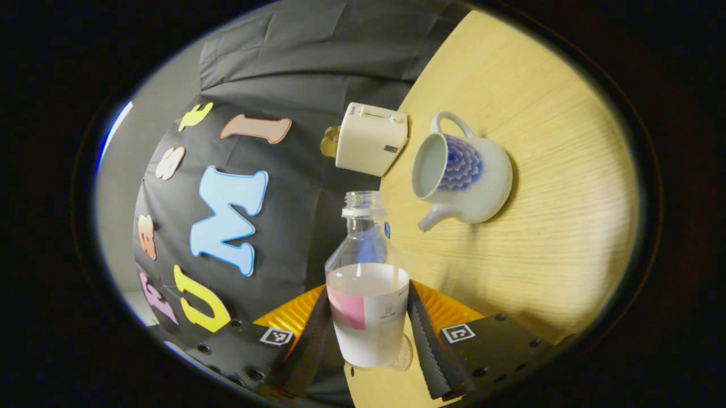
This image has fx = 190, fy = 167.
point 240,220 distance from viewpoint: 0.49 metres
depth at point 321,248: 0.54 metres
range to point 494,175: 0.10 metres
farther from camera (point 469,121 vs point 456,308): point 469,121
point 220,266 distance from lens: 0.44 metres
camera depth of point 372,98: 0.62 metres
